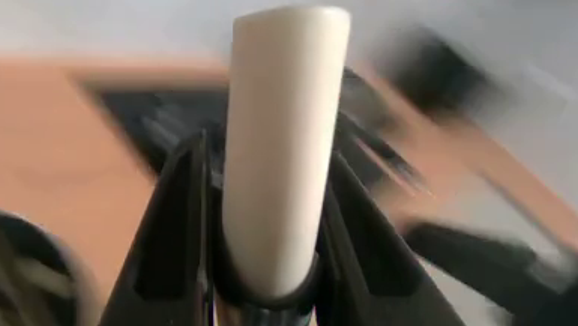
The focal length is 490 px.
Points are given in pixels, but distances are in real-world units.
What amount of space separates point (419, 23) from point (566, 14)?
347 millimetres

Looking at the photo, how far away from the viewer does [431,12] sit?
1.412m

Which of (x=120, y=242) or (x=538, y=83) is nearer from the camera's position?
(x=120, y=242)

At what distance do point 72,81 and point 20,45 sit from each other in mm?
99

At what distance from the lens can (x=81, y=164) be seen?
0.649 meters

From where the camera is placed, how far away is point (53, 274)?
11.25 inches

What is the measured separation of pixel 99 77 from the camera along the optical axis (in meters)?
0.822

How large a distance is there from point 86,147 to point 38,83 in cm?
14.1

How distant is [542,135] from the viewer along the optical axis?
4.355 feet

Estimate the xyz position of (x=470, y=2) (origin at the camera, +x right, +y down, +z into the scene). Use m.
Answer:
(0.456, -0.410, 1.331)

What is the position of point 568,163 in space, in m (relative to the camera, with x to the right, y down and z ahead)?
(0.693, 0.001, 1.332)

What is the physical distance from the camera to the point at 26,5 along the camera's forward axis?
710 millimetres

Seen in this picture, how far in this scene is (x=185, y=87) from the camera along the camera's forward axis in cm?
98.9

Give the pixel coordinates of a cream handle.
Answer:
(284,169)

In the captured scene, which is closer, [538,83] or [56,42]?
[56,42]

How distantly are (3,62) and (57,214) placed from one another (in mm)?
295

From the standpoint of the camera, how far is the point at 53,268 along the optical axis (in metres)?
0.289
